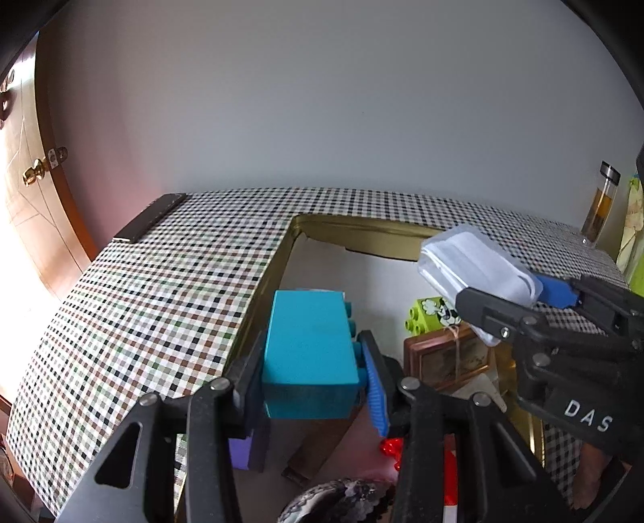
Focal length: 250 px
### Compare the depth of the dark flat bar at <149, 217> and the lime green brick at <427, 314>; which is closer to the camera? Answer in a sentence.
Comparing the dark flat bar at <149, 217> and the lime green brick at <427, 314>, the smaller distance from the camera belongs to the lime green brick.

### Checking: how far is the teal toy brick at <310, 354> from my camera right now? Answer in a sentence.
From the viewpoint of this photo, the teal toy brick at <310, 354> is 10 centimeters away.

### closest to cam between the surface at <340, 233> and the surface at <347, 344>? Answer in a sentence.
Comparing the surface at <340, 233> and the surface at <347, 344>, the smaller distance from the camera belongs to the surface at <347, 344>.

